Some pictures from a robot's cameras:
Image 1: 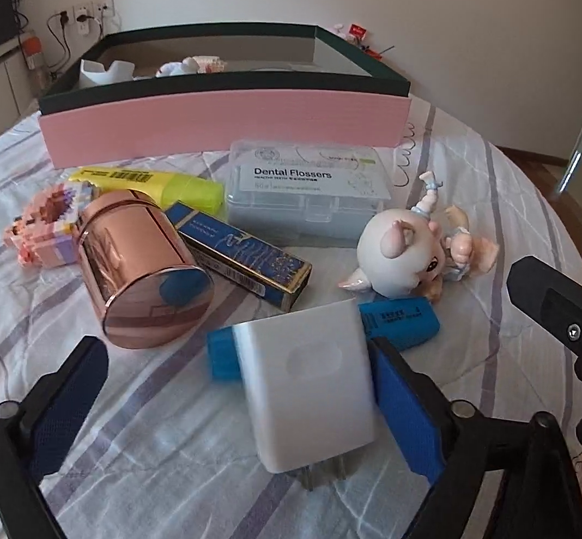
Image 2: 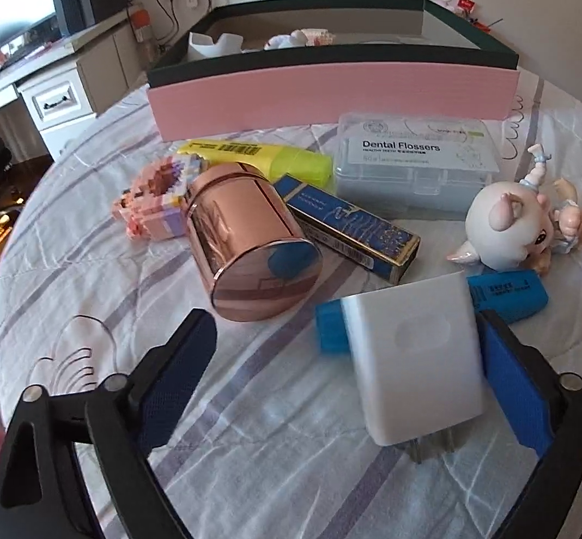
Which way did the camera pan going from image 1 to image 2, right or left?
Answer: Left.
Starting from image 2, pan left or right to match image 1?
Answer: Right.
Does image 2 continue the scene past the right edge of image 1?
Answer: No.
